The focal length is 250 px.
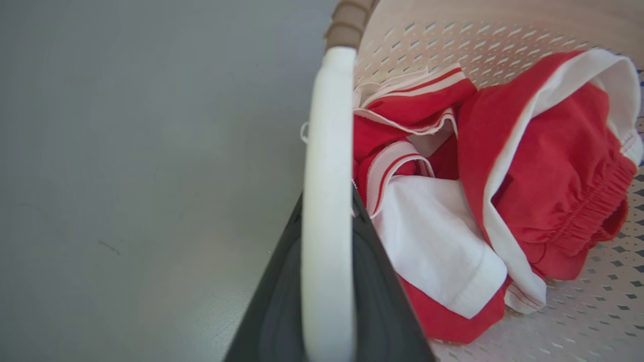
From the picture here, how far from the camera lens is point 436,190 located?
161 millimetres

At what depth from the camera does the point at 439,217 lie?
0.517 feet

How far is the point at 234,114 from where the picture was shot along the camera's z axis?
0.770 feet

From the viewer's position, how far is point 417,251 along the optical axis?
0.538 feet

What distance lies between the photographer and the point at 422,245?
16.2 centimetres

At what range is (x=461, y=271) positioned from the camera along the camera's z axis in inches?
5.93
